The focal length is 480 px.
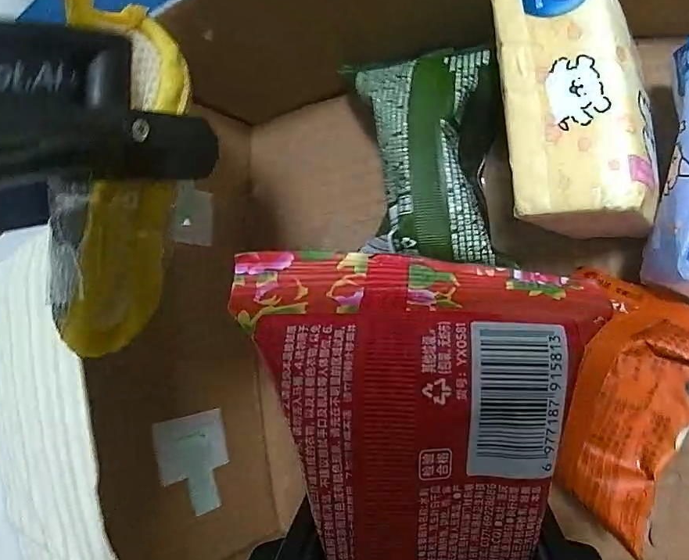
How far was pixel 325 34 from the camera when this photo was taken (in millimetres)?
190

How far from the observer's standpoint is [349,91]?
0.227 m

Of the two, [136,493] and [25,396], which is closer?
[136,493]

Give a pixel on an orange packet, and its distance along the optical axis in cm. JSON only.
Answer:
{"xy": [638, 402], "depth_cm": 12.7}

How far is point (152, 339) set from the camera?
0.196 meters

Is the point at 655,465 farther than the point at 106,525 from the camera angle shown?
No

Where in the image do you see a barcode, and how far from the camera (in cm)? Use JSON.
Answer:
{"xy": [517, 401], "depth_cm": 7.3}

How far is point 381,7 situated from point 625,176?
11.6 cm

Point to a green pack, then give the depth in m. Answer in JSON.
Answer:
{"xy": [435, 167], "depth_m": 0.156}

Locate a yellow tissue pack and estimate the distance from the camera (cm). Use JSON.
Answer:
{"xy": [575, 97], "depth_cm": 12.7}

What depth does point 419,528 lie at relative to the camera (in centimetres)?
8.1

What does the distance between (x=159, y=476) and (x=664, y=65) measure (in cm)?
26.9

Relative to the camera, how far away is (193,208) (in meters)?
0.219

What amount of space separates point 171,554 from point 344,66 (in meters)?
0.231

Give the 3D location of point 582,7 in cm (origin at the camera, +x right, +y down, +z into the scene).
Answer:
(7.0, -9.2, 12.4)

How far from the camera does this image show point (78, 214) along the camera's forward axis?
97mm

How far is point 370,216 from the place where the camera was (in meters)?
0.217

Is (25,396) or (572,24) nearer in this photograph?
(572,24)

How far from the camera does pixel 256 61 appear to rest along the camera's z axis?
20.6 cm

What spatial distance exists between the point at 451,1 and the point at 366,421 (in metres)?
0.164

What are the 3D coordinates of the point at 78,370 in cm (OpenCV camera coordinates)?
(-24.1, 6.8, 37.9)
